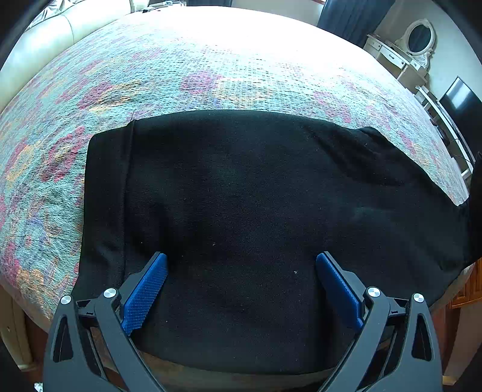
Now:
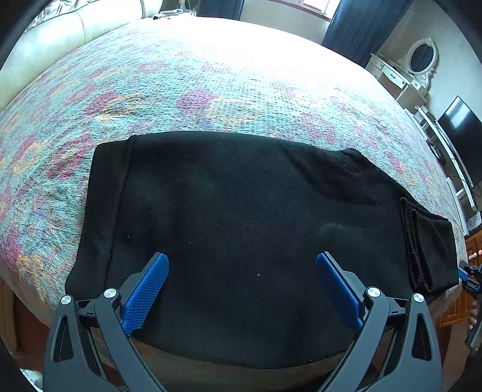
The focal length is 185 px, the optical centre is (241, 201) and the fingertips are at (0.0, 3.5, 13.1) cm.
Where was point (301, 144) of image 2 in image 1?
[323, 122]
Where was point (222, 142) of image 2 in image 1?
[239, 121]
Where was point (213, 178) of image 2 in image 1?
[230, 163]
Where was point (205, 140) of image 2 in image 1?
[220, 119]
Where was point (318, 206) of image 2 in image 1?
[345, 188]
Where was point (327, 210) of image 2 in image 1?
[354, 192]
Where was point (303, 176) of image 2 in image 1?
[329, 156]
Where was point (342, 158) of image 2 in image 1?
[363, 136]
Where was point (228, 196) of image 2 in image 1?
[248, 183]
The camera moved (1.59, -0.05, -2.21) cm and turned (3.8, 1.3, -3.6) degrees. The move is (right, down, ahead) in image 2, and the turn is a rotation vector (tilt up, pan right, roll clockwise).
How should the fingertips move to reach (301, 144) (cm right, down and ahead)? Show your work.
Same point in image 1: (323, 122)
Lens distortion: too large to triangulate
Estimated depth ≈ 17.8 cm
Right of the camera ≈ 6.2 cm
Down from the camera ≈ -5.9 cm
Offset = (right, down, depth) − fingertips = (6.2, -5.9, 17.8) − (0.0, 3.5, 13.1) = (6.2, -9.4, 4.7) cm
Would the fingertips close on that exact spot? no
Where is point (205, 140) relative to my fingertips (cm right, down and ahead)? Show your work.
Same point in image 1: (220, 119)
Lens distortion: small
Corrected for the turn = (220, 119) rotated by (-3.8, -1.3, 3.6) degrees = (221, 132)
Disparity in x = 221 − 205 = 16 px
Pixels from centre = 221 − 241 = -20 px
Depth = (focal length × move right − pixels from centre × move ahead) / disparity = (185 × 1.59 − (-20) × (-2.21)) / 16 = (294.15 − 44.2) / 16 = 249.95 / 16 = 15.6 cm
Right of the camera ≈ -3.1 cm
Down from the camera ≈ -5.4 cm
Offset = (right, down, depth) − fingertips = (-3.1, -5.4, 15.6) − (0.0, 3.5, 13.1) = (-3.1, -8.9, 2.5) cm
Would the fingertips close on that exact spot? no
